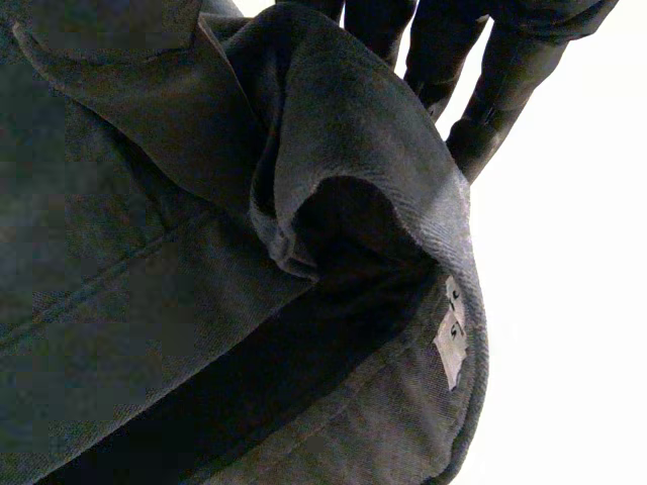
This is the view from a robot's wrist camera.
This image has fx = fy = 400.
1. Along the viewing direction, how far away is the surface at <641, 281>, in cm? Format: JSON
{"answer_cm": 75.6}
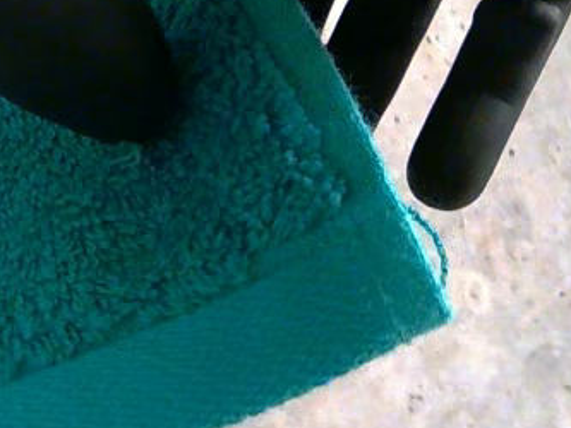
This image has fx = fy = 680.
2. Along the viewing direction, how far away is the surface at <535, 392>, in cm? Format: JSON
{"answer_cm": 75.4}
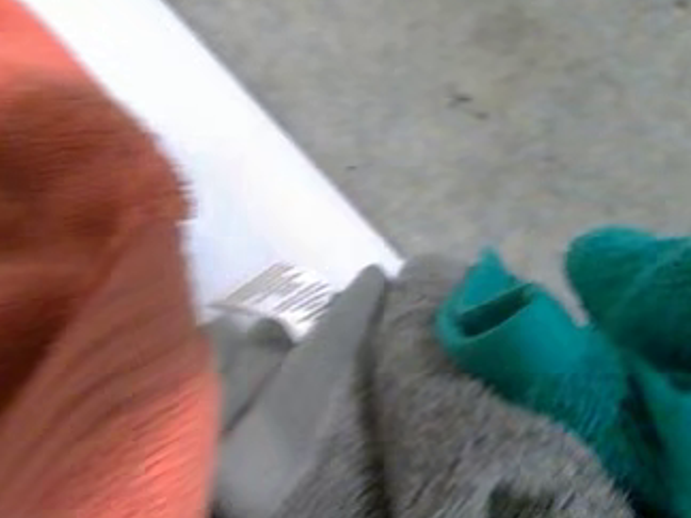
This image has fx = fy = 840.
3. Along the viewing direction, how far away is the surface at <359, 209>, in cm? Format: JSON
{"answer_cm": 61.8}
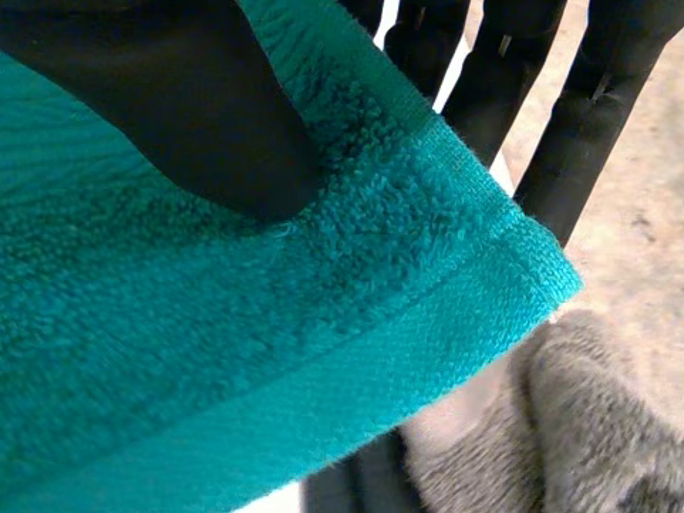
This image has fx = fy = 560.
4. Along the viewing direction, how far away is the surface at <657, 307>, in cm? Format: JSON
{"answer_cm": 52.1}
